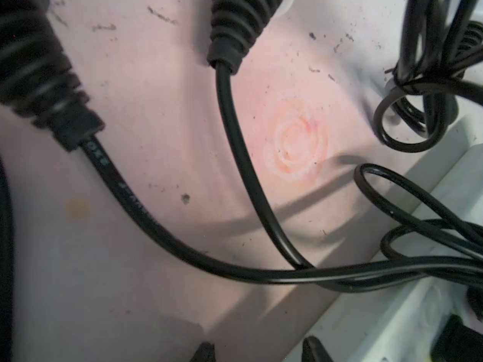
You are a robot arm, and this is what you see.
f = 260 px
the strip seen at (397,335) side-to-side offset: Right 5.7 centimetres
end effector to the strip seen at (397,335) axial: 0.9 centimetres
